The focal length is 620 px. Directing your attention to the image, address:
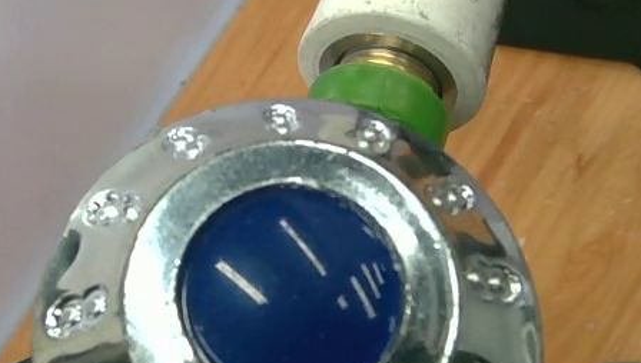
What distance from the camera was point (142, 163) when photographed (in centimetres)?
7.1

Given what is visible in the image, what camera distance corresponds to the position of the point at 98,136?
77.3 centimetres

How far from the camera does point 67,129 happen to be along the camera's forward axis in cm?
74.2

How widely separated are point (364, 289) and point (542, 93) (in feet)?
1.658

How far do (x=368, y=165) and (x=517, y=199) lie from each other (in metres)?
0.453

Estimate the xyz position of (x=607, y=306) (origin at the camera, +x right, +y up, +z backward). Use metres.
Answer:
(0.193, -0.085, -0.427)

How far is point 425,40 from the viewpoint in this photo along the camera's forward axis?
0.356ft

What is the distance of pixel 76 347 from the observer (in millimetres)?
60

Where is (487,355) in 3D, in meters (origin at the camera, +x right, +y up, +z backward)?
(0.016, -0.017, -0.061)

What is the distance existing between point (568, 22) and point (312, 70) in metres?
0.470

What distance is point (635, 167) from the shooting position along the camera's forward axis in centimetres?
46.0

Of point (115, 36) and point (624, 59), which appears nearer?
point (624, 59)

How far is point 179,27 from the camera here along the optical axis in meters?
0.800

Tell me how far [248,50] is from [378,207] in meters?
0.727

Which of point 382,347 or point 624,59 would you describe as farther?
point 624,59

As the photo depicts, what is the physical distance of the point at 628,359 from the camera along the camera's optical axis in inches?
16.01

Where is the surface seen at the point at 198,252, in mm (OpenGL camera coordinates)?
(-13, -7, -64)

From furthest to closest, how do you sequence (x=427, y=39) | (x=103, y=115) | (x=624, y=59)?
(x=103, y=115), (x=624, y=59), (x=427, y=39)

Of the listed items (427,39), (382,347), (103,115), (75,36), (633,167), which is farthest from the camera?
(103,115)

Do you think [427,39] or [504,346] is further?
[427,39]

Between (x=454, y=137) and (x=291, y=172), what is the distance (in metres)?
0.501

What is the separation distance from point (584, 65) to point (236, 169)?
0.514m

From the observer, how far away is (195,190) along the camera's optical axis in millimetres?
66
